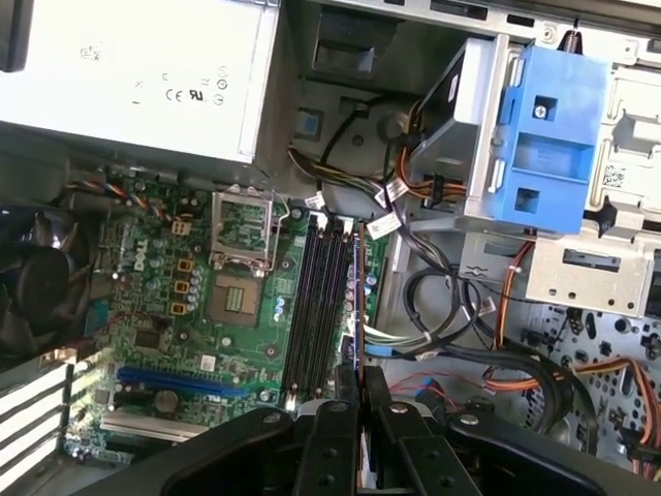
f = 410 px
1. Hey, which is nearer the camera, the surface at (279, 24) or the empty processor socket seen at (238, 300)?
I'd say the surface at (279, 24).
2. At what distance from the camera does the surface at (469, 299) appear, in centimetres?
32.6 centimetres from the camera.
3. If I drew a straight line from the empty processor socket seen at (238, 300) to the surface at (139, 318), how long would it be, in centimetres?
About 8.5 centimetres, straight-line.
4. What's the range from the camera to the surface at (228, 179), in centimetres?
About 29.5 centimetres from the camera.
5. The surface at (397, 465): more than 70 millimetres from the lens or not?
Yes
